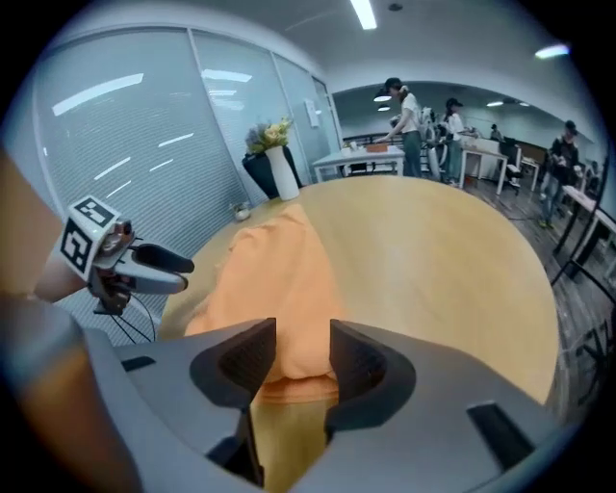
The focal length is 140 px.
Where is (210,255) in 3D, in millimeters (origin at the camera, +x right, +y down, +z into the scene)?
(-302, 22, 417)

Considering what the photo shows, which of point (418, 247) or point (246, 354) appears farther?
point (418, 247)

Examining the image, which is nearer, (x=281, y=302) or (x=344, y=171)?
(x=281, y=302)

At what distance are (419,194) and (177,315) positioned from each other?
734mm

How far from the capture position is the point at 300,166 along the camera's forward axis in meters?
1.701

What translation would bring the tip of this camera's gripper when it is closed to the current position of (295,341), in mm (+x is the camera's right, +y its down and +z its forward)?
(-3, 44, 31)

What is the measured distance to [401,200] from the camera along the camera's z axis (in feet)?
1.228

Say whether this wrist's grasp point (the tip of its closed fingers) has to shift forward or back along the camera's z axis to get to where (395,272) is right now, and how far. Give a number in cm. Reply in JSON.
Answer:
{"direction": "forward", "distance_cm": 9.4}

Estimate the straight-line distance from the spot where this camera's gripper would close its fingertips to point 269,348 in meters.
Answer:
0.034

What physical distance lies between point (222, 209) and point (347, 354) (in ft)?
3.656

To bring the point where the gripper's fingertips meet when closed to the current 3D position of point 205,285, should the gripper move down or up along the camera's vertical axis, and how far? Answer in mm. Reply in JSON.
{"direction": "down", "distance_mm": 34}

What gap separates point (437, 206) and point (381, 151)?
58.60 inches

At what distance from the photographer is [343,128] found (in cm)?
287.1

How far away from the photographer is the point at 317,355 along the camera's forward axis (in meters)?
0.126

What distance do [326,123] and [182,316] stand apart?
3341 mm

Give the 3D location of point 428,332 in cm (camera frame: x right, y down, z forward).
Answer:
(14.1, 9.5, 12.0)

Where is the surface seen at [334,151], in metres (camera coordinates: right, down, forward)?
(0.615, -2.012, 2.634)

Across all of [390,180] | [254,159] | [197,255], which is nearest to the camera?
[197,255]

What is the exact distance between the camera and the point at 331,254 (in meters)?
0.270

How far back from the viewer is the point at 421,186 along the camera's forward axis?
1.399 ft

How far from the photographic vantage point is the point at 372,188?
0.507 meters

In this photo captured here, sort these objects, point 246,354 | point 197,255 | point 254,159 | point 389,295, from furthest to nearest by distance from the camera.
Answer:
point 254,159 > point 197,255 > point 389,295 > point 246,354

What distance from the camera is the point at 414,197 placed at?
1.213ft

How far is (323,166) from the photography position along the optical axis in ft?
4.888

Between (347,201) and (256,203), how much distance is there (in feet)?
3.128

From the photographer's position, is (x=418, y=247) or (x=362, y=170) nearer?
(x=418, y=247)

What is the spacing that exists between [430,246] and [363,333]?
24.0 centimetres
